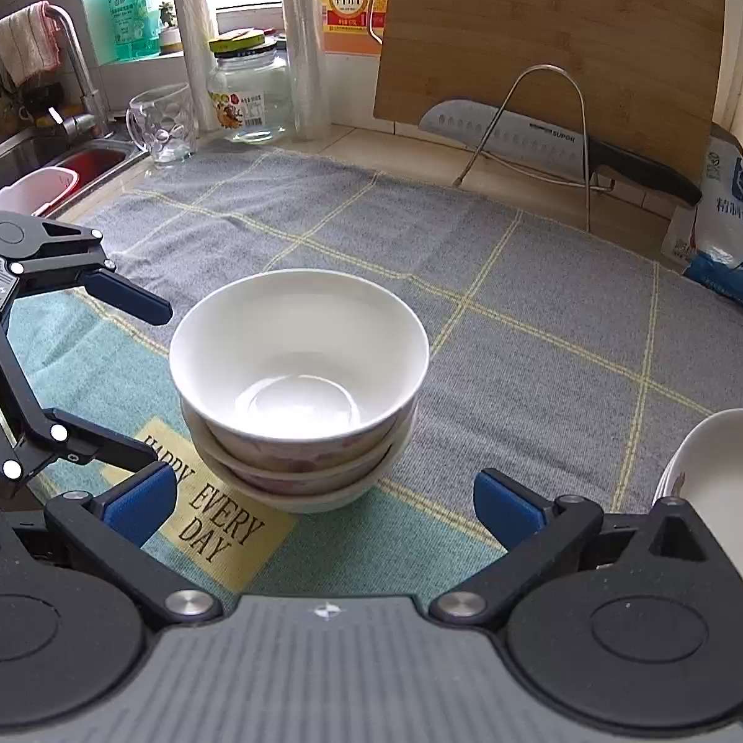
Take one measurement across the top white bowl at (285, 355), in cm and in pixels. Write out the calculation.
Physical size ≈ 11.0 cm
Edges: (169, 361), (428, 350)
Size in the image = √((428 − 169)² + (361 − 350)²) = 259 px
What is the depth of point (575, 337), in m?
0.303
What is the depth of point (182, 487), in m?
0.252
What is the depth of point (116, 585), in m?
0.060
